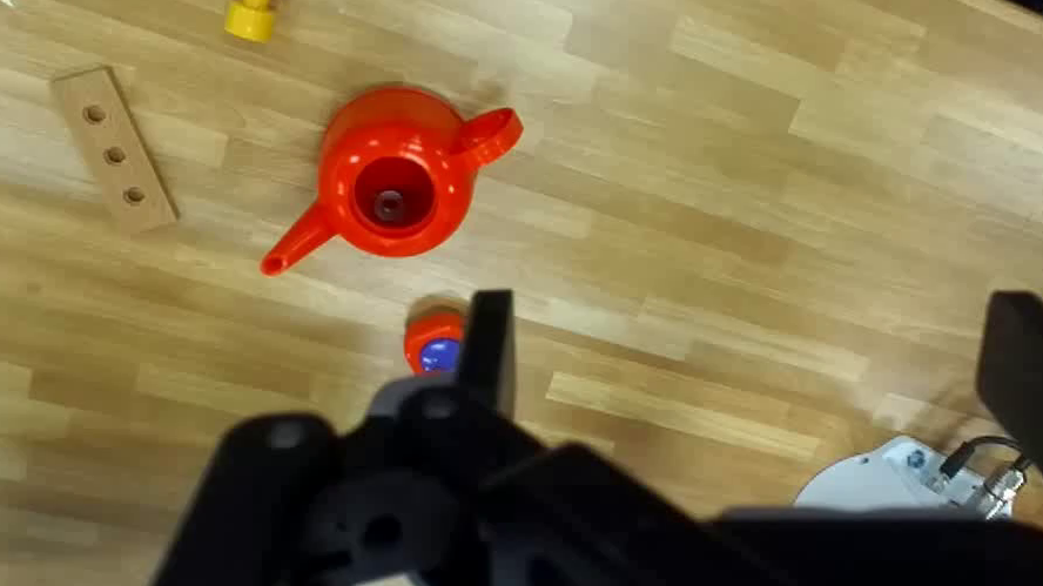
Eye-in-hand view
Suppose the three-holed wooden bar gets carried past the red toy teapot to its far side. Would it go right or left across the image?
right

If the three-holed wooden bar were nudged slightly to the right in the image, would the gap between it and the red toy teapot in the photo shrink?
yes

